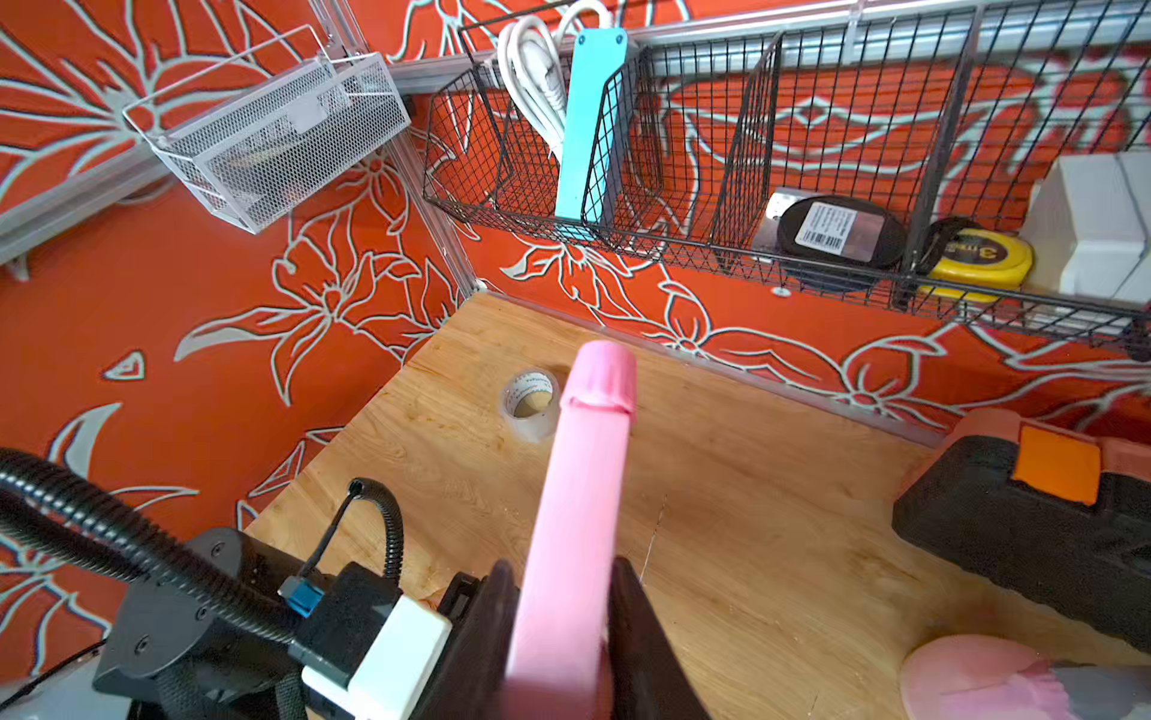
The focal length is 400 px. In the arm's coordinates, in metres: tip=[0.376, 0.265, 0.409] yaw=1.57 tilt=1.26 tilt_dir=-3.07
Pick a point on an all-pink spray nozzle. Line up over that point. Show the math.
All-pink spray nozzle: pixel (591, 467)
Going straight down, the gripper lands at: (565, 580)
Gap right in the image ≈ 0.012 m
Gap up in the image ≈ 0.012 m
Image right, in the arm's axes = (cos(yaw), sin(yaw)) = (cos(1.57), sin(1.57)) = (0.001, 1.000)
Image up, in the arm's axes = (-sin(yaw), cos(yaw)) = (-1.000, 0.001)
Move = gap right * image right + gap up * image up = 0.012 * (0.001, 1.000) + 0.012 * (-1.000, 0.001) = (-0.012, 0.012) m
Target = tip + move = (0.376, 0.265) + (-0.012, 0.012) = (0.364, 0.277) m
Distance to move = sqrt((-0.012)^2 + 0.012^2) = 0.017 m
Lined up to begin with (within 0.02 m)? 0.017 < 0.02, so yes
